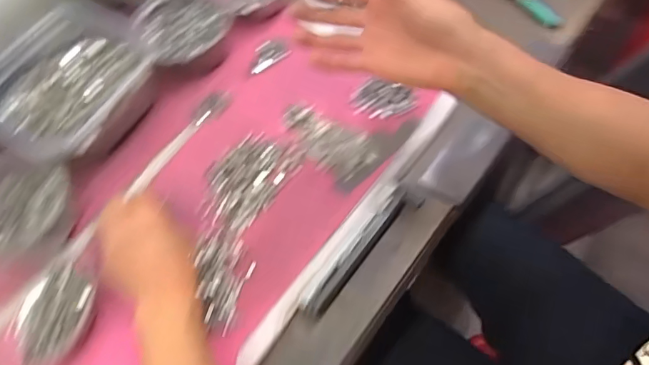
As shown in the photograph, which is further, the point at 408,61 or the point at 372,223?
the point at 372,223

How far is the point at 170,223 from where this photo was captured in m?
0.464

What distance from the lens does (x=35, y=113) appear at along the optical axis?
0.524 metres

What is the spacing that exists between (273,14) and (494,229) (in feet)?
1.360

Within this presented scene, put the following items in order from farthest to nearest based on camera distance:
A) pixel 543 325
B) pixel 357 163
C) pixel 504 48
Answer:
pixel 543 325
pixel 357 163
pixel 504 48

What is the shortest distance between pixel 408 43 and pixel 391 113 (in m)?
0.182

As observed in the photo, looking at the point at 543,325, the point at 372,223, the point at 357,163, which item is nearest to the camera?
the point at 372,223

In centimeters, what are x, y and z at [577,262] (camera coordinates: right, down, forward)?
(32.8, 10.2, 59.5)

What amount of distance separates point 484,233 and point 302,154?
28.4 cm

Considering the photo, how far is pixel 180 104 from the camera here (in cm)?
58.4

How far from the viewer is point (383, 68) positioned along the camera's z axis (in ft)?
1.159

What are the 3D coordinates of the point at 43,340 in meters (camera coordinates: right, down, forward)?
(-0.251, 0.140, 0.433)

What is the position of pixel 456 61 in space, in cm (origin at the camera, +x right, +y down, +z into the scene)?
(9.7, -9.0, 33.1)

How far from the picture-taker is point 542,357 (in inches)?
22.01

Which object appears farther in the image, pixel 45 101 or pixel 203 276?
pixel 45 101

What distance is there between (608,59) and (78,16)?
4.628 ft

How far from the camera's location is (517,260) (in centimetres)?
60.3

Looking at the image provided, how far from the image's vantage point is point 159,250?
0.438 meters

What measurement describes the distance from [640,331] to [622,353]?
34mm

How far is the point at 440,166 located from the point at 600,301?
0.901ft

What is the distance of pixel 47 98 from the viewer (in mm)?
531

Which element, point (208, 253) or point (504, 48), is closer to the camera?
point (504, 48)

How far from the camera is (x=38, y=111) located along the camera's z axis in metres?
0.525
